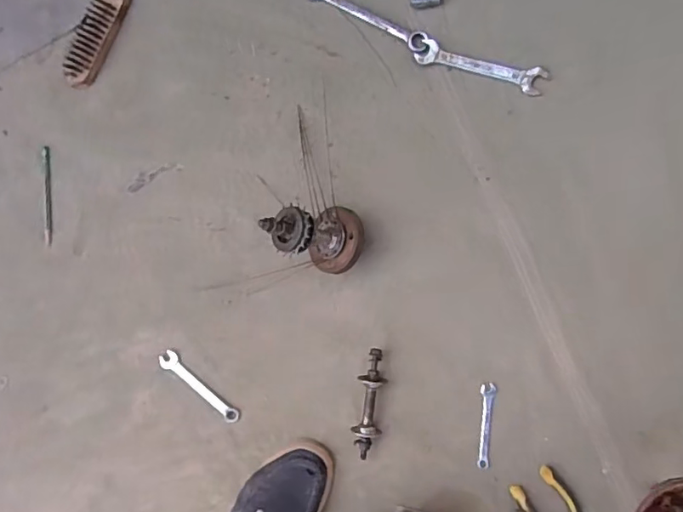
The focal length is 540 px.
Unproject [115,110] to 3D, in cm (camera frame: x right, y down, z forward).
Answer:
(-33.6, -21.6, 82.1)

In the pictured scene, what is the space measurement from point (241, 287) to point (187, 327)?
98 mm

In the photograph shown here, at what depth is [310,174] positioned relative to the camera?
2.465 ft

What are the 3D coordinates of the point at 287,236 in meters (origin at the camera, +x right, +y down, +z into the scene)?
(-0.064, -0.023, 0.648)

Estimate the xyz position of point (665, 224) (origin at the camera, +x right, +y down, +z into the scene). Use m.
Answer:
(0.416, -0.040, 0.684)

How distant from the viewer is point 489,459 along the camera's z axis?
70.3cm

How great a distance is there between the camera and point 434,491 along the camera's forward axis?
2.351ft

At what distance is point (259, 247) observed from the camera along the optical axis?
30.76 inches

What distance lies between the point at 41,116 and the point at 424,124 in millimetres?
578

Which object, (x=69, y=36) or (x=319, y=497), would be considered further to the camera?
(x=69, y=36)

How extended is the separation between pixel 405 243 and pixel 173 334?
0.359 meters

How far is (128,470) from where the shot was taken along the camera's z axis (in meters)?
0.818

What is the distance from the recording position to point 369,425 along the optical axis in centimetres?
71.8

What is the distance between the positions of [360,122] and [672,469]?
60.7 centimetres

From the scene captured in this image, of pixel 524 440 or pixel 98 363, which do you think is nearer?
pixel 524 440

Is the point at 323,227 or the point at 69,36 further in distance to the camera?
the point at 69,36

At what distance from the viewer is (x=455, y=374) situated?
28.46 inches

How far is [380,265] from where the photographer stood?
0.751m

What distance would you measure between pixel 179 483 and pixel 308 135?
1.756ft

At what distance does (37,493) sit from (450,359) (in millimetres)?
656

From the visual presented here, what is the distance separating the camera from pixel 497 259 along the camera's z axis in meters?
0.711
